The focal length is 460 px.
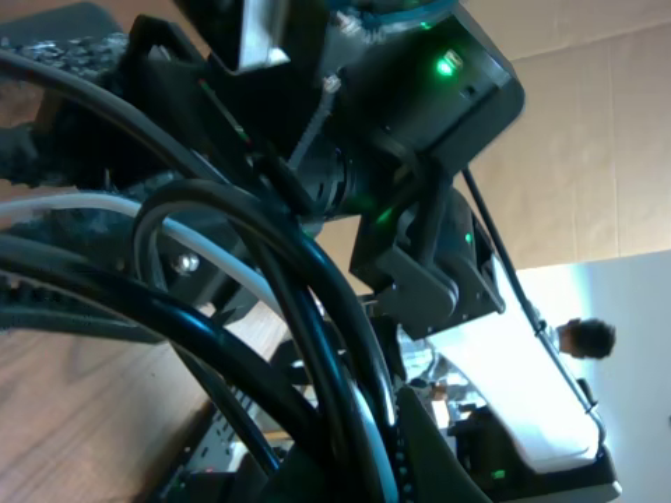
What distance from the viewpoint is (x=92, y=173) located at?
0.572ft

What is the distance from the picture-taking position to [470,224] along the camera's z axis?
0.878 feet

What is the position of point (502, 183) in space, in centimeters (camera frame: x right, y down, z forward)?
(31.8, -12.9, 84.1)

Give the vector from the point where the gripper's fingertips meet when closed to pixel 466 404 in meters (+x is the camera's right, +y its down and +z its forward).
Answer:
(0.115, 0.108, 0.317)

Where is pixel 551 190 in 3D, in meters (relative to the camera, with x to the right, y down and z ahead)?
(0.407, -0.115, 0.823)

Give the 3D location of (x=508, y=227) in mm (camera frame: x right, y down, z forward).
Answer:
(341, -48, 871)

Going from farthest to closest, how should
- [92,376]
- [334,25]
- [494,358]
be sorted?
[92,376]
[494,358]
[334,25]

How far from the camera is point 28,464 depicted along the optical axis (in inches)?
16.29

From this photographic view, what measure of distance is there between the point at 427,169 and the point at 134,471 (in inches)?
19.49

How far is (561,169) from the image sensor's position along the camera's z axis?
80.5 cm

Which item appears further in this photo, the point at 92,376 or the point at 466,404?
the point at 92,376

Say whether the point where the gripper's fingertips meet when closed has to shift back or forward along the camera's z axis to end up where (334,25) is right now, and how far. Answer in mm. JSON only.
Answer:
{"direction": "forward", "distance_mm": 35}

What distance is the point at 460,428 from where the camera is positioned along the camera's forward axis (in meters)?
0.409

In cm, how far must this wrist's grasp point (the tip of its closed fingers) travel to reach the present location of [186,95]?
12.0

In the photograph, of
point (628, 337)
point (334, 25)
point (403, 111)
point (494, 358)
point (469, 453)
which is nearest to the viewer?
point (334, 25)

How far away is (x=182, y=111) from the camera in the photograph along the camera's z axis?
15.2 cm

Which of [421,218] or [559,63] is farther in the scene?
[559,63]

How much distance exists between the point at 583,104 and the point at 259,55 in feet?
2.617

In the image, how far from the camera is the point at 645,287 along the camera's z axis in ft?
10.941

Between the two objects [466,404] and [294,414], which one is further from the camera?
[466,404]

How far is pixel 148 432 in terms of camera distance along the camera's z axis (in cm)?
54.7

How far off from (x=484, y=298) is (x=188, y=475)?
468mm

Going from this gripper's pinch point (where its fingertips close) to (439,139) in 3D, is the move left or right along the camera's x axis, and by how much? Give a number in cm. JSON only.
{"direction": "right", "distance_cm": 4.0}

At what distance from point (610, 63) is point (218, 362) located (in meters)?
0.873

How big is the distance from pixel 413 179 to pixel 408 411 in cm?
15.4

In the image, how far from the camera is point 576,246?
2.794 ft
